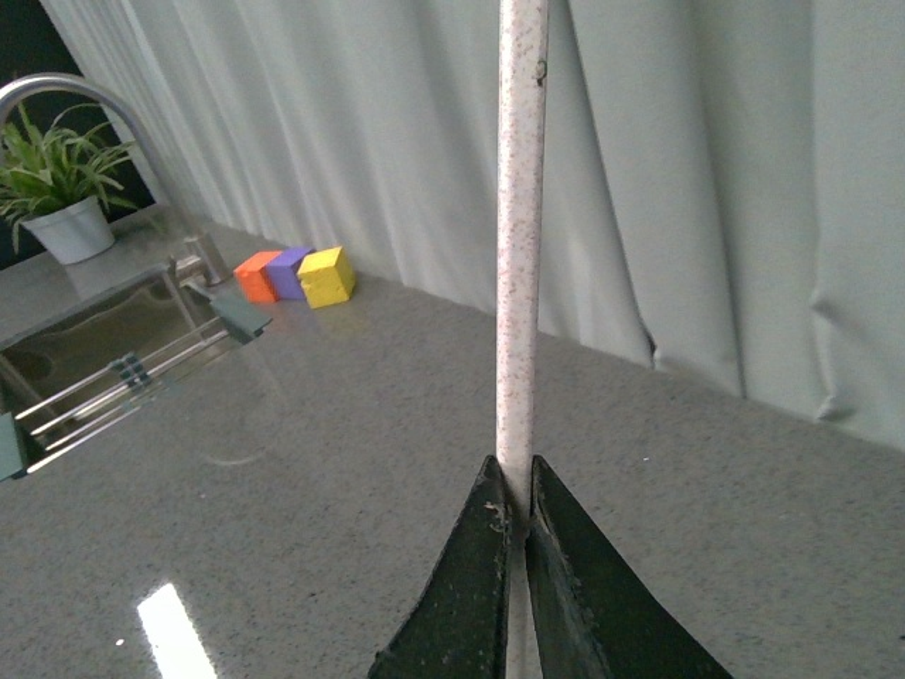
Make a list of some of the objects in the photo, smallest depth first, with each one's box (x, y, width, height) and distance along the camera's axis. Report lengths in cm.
gray curtain: [42, 0, 863, 448], 38.2 cm
yellow cube: [298, 246, 58, 62], 77.0 cm
purple cube: [264, 248, 51, 52], 80.4 cm
orange cube: [233, 250, 47, 53], 83.1 cm
green potted plant: [0, 103, 134, 162], 119.1 cm

